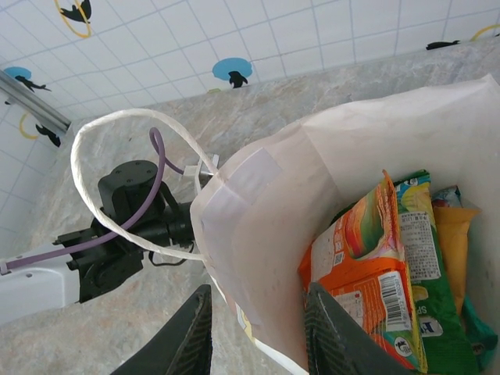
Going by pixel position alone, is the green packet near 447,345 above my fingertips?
No.
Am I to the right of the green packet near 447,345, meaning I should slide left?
No.
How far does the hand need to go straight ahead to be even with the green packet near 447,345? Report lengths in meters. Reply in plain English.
The green packet near 447,345: 0.07 meters.
